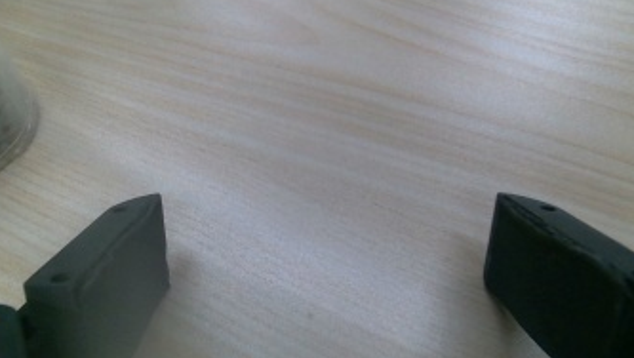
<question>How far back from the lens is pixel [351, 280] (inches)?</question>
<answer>4.6 inches.</answer>
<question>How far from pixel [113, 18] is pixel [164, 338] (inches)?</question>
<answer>5.3 inches.</answer>
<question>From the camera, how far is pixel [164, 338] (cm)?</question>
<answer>10.8 centimetres.</answer>
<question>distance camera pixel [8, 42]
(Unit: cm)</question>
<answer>16.4 centimetres.</answer>
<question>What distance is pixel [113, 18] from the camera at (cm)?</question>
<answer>17.0 centimetres.</answer>
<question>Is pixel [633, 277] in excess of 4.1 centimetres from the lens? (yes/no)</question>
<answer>Yes.</answer>
